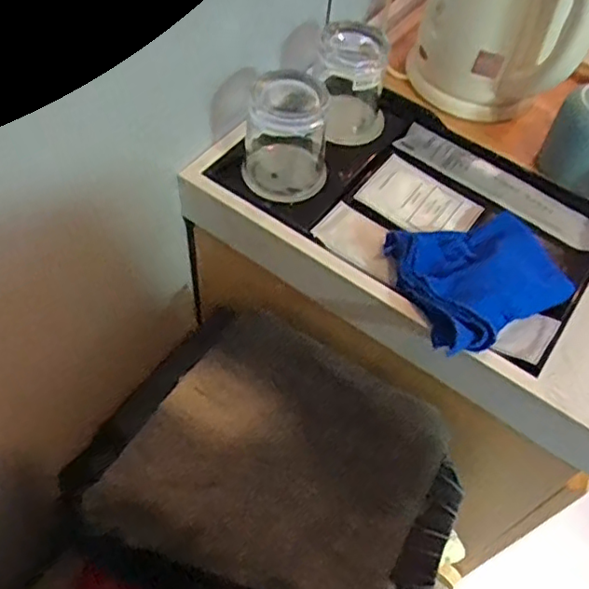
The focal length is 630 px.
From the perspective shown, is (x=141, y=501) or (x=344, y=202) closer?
(x=141, y=501)

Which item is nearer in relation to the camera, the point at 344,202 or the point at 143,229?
the point at 344,202

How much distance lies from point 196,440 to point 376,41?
37.4 centimetres

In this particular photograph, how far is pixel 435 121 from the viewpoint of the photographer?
0.604 meters

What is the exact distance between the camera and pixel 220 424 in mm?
525

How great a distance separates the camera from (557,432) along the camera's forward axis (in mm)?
456

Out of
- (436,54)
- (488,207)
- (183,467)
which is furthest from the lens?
(436,54)

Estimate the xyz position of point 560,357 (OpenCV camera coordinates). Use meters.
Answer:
(0.211, 0.050, 0.500)

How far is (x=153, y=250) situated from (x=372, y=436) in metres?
0.293

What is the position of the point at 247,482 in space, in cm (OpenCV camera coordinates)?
(-3.7, 14.7, 49.4)

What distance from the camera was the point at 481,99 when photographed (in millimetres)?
619

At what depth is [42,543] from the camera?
0.682m

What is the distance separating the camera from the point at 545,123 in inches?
25.43

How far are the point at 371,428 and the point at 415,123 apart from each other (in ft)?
0.987

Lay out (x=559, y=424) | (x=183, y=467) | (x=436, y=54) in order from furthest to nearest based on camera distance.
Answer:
(x=436, y=54) > (x=183, y=467) > (x=559, y=424)

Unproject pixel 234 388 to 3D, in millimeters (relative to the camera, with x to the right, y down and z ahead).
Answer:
(-52, 81, 542)

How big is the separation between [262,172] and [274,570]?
1.070ft

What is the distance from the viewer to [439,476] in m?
0.513

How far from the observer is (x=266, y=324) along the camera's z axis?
570 mm

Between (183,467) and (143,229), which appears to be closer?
(183,467)

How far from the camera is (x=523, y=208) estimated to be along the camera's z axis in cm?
56.3

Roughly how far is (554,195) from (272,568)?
396mm

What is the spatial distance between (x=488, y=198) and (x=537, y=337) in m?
0.147
